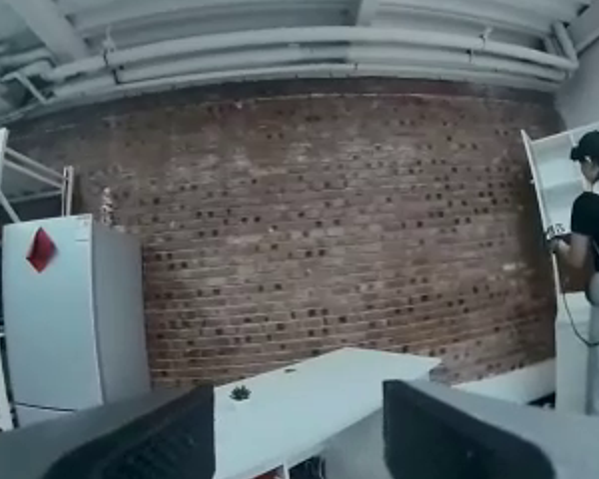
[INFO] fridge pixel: (72, 312)
